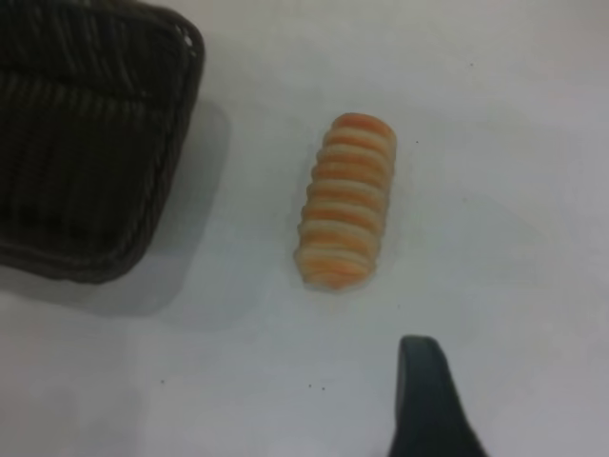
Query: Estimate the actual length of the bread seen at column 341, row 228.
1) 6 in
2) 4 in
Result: 1
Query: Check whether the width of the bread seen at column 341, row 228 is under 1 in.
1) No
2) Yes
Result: 1
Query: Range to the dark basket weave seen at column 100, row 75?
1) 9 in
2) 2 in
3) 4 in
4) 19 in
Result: 4
